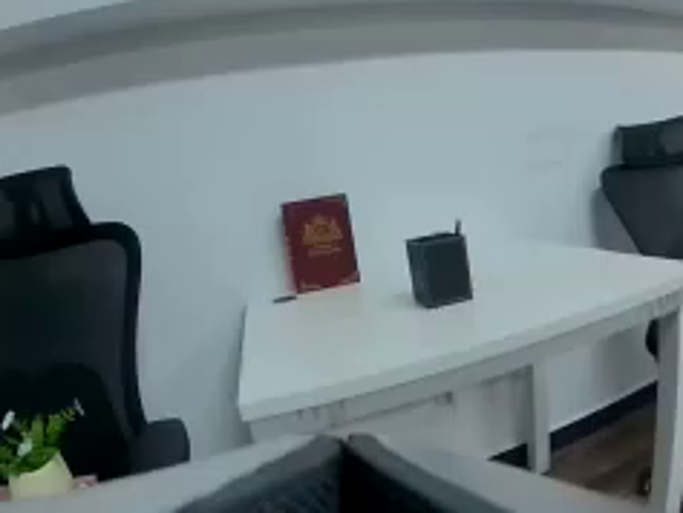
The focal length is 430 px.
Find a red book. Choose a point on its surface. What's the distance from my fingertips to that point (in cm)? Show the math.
Where the fingertips would meet: at (319, 423), depth: about 10.7 cm
Red book: at (318, 243), depth: about 104.1 cm
Ahead = object depth - fingertip depth = 104.1 - 10.7 = 93.4 cm
Right of the fingertips: about -6.0 cm
Down from the fingertips: about 0.5 cm
Total distance = sqrt(ahead^2 + right^2 + down^2) = sqrt(93.4^2 + (-6.0)^2 + 0.5^2) = 93.6 cm
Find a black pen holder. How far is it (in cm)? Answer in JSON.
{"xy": [439, 266], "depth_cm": 73.7}
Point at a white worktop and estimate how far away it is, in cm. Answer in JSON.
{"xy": [546, 304], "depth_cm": 65.3}
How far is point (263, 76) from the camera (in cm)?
106.8
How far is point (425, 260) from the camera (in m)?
0.73
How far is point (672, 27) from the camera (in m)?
1.43
